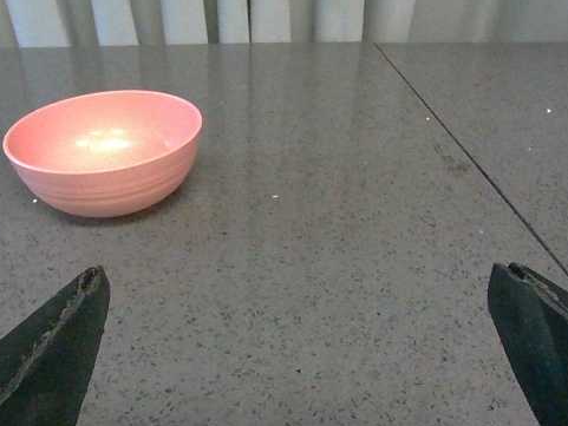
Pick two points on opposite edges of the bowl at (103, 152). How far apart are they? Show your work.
Real span ≈ 11.5 cm
Edges: (13, 166), (198, 143)
Span in the image = √((198 − 13)² + (166 − 143)²) = 186 px
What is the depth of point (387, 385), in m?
0.21
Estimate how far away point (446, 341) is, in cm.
22.7
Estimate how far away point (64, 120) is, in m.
0.38
